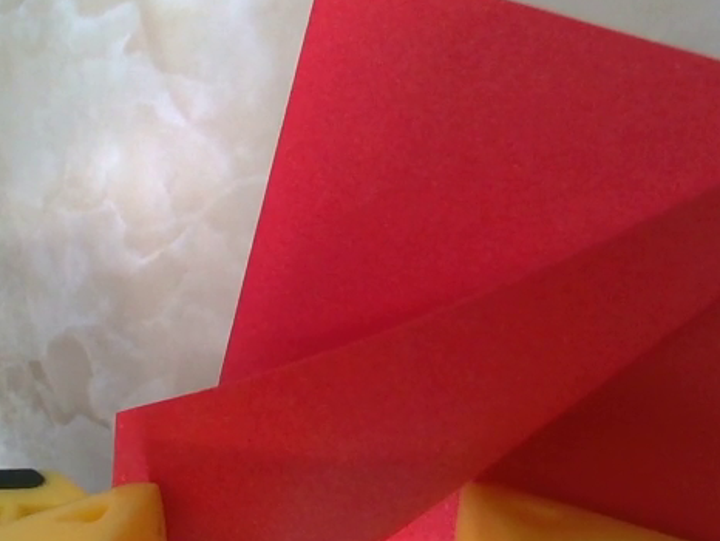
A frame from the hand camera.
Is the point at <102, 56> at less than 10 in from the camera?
Yes.

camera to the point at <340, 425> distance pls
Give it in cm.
8.6 cm.

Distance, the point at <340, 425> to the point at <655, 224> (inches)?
1.9 in.

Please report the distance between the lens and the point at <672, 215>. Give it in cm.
6.9 cm.

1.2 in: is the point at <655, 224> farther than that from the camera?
Yes.

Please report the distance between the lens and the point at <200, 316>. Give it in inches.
4.9 in.

